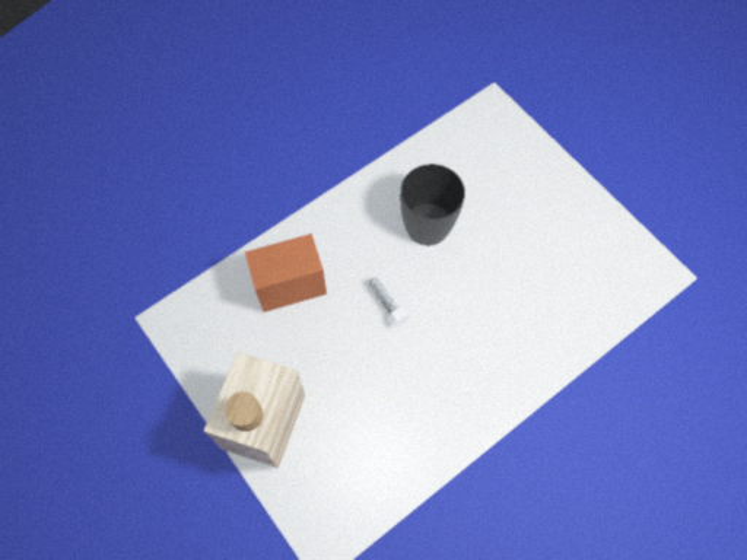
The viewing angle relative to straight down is 24°.
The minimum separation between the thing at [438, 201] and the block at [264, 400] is 177 millimeters.
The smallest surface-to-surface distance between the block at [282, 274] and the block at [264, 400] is 63 millimeters.
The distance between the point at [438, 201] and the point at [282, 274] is 181 millimeters.
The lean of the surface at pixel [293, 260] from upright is 90°.
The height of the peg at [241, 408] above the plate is 23 millimeters.
